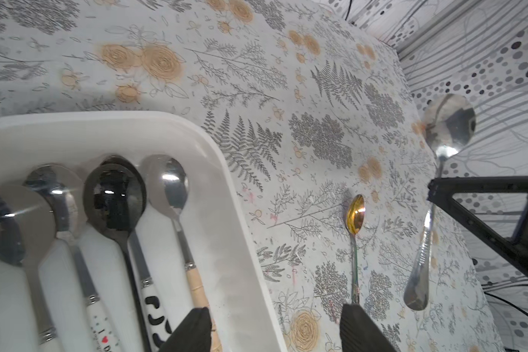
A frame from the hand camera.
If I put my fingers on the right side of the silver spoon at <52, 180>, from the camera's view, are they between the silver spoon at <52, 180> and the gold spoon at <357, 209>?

yes

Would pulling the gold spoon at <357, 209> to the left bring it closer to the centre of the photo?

yes

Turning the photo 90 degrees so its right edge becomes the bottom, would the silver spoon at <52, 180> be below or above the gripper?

above

